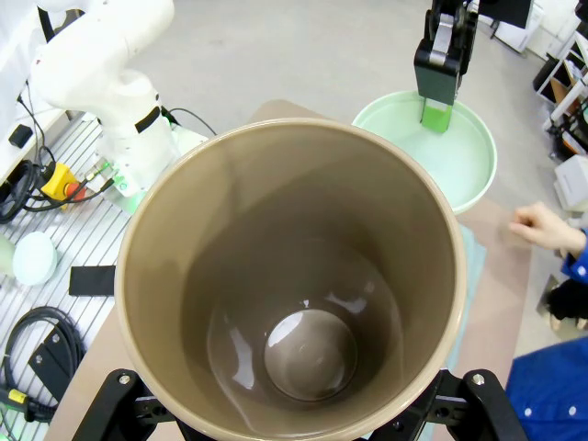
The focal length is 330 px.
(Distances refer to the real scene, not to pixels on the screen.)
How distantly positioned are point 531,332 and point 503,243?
1.314 m

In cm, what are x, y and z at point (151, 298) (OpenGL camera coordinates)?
(-4.6, -2.2, -9.6)

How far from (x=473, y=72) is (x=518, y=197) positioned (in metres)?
1.186

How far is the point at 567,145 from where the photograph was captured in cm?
191.4

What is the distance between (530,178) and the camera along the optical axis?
1830mm

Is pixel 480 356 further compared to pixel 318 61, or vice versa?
pixel 318 61

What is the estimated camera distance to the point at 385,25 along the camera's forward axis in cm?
234.2

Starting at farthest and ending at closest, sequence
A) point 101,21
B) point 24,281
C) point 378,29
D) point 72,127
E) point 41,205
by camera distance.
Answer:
point 378,29 → point 72,127 → point 41,205 → point 24,281 → point 101,21

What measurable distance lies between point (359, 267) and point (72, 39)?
442 mm

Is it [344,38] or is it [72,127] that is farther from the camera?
[344,38]

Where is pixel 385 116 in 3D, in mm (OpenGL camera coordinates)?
(75, 97, -272)

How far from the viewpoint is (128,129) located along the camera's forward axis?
0.493m

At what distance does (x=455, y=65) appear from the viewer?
0.170 m

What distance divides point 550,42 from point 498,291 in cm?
368.4

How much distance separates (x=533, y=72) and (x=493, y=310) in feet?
10.953

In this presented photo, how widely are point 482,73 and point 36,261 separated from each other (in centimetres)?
301.6

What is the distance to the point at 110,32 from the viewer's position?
0.340m

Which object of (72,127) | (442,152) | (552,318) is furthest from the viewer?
(552,318)

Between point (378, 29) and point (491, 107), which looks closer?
point (491, 107)

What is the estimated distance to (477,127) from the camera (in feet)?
0.745

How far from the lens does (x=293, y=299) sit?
16.4cm

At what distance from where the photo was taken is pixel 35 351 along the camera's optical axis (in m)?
0.473

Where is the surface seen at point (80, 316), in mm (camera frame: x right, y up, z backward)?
(-422, -171, -533)
